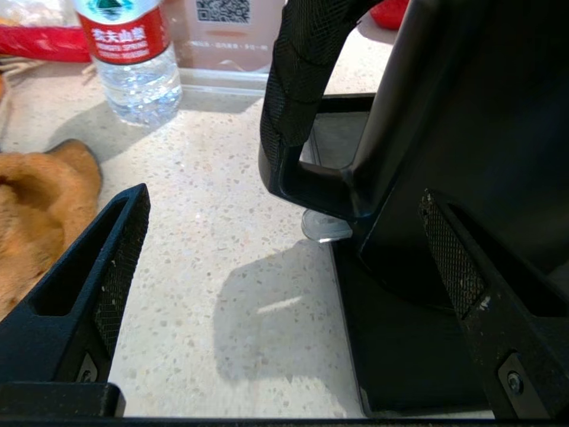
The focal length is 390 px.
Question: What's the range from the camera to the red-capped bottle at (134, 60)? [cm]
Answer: The range from the camera to the red-capped bottle at (134, 60) is 27.5 centimetres.

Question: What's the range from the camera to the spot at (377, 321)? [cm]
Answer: The range from the camera to the spot at (377, 321) is 23.2 centimetres.

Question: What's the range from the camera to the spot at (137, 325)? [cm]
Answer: The range from the camera to the spot at (137, 325) is 22.4 centimetres.

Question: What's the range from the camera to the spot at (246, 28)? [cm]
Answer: The range from the camera to the spot at (246, 28) is 32.9 centimetres.

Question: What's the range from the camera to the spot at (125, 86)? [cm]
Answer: The range from the camera to the spot at (125, 86) is 29.0 centimetres.

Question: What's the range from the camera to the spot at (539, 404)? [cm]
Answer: The range from the camera to the spot at (539, 404) is 7.5 centimetres.

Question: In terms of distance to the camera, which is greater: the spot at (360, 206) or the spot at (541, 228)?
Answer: In terms of distance to the camera, between the spot at (360, 206) and the spot at (541, 228) the larger belongs to the spot at (360, 206).

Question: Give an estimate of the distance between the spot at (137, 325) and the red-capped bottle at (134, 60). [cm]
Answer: The vector from the spot at (137, 325) to the red-capped bottle at (134, 60) has a length of 18.8 centimetres.

